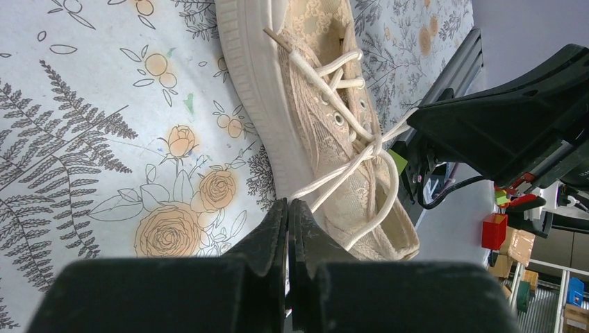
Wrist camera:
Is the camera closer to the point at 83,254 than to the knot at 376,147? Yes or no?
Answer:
Yes
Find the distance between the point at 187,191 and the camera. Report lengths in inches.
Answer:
It's 7.2 in away.
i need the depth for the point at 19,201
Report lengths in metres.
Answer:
Roughly 0.128 m from the viewpoint.
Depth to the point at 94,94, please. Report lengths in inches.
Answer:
The camera is 5.7 in from the point at 94,94.
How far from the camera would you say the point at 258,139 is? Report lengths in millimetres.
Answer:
Maybe 218 mm.
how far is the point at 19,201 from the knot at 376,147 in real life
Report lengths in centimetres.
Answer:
It's about 18.7 cm.
